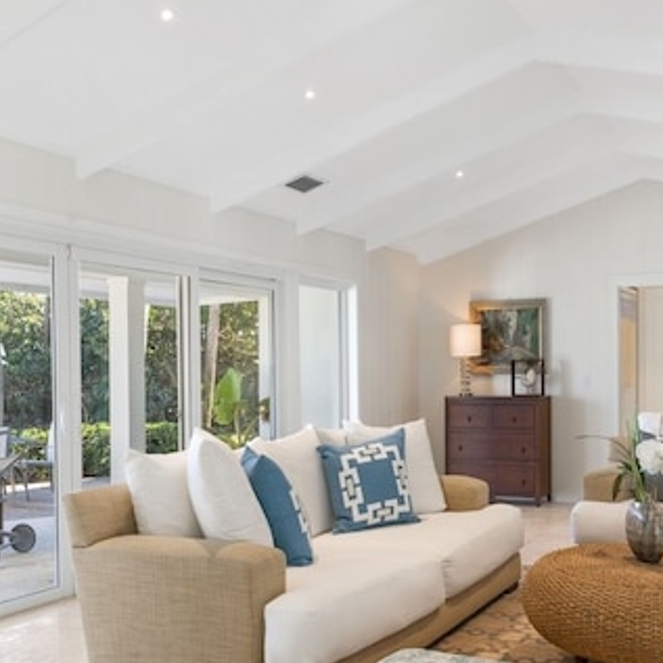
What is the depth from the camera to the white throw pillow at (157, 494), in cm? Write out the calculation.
Opposite edges: (152, 453), (168, 536)
Actual span across the view ≈ 30.8 cm
Apparent span = sqrt((168 - 152)^2 + (536 - 453)^2) = 85 px
Focal length ≈ 860 px
Depth = focal length * actual span / apparent span = 860 * 30.8 / 85 = 311.6 cm
